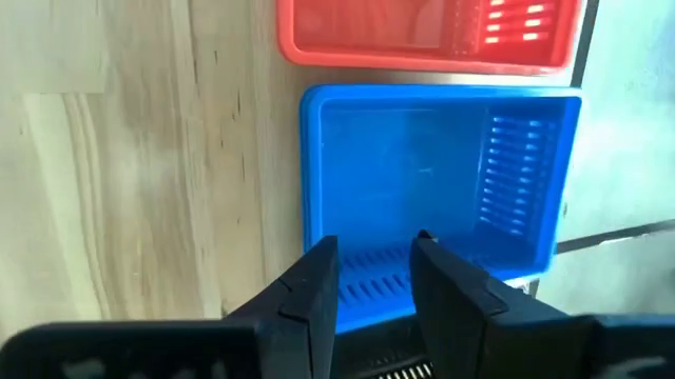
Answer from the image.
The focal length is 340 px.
Query: If you cut the photo in half but wanted to keep the part of the blue basket at (x=439, y=158), which half would you throw away, left or right?
Result: left
Query: Should a rope on the red basket at (x=458, y=36) be pulled rightwards to centre it in the frame?
Result: no
